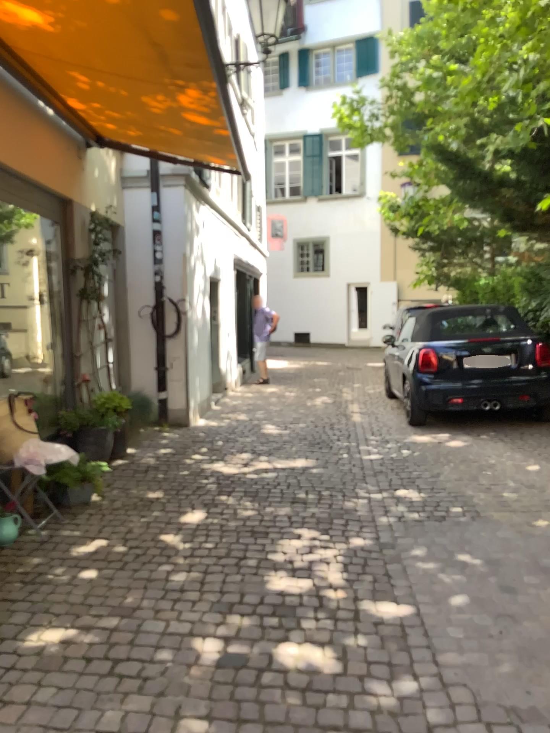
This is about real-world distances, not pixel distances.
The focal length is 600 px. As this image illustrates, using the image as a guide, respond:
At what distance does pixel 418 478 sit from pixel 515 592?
77.9 inches

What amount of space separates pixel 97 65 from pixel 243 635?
127 inches

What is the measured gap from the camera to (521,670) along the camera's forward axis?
7.62 feet

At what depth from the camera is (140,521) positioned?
3910mm

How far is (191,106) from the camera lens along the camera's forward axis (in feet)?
12.8

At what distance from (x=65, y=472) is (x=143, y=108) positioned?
263cm

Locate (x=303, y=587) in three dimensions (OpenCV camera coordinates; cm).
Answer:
(14, 112, 303)

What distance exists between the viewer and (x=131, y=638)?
2.53 metres

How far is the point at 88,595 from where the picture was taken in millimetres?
2906

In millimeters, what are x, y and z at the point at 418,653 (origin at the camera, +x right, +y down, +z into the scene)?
(577, 1172, 2445)

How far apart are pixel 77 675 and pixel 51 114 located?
13.8 feet

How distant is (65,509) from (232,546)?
50.9 inches

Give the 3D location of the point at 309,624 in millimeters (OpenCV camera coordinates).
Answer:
(147, 1151, 2666)

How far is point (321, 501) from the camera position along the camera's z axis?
4.39m

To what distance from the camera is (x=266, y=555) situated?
3.40 metres

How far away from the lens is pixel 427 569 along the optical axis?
322 cm

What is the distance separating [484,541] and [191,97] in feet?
10.6

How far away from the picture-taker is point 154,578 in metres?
3.10
